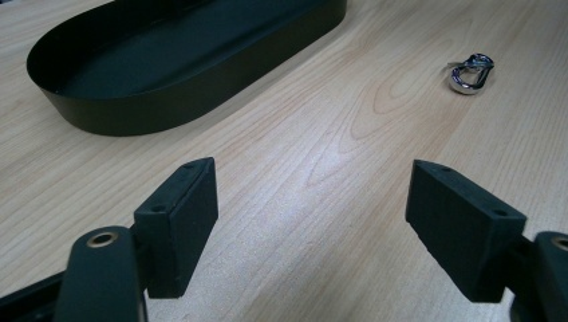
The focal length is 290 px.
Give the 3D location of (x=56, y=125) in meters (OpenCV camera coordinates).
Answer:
(-0.159, -0.025, 0.201)

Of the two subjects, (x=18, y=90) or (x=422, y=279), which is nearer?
(x=422, y=279)

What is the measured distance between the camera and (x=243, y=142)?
0.18m

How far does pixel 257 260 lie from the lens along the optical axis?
5.36 inches

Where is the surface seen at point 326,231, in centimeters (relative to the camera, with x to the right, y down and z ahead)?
(2.1, 3.5, 14.4)

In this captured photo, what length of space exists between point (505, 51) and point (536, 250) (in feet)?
0.80

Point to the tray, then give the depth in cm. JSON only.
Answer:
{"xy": [166, 101], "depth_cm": 17.9}

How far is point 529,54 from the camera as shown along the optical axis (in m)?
0.23

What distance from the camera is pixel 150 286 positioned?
71mm

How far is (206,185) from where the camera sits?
0.306 feet

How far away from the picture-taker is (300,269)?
0.436ft

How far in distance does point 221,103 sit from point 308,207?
103mm

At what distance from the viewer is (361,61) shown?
0.779 ft

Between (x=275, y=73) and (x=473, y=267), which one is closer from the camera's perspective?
(x=473, y=267)

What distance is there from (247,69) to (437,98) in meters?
0.14

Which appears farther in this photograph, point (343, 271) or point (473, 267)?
point (343, 271)

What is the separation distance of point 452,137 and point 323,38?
0.477ft

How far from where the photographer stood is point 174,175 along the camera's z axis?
0.09 metres

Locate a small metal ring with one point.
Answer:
(470, 74)
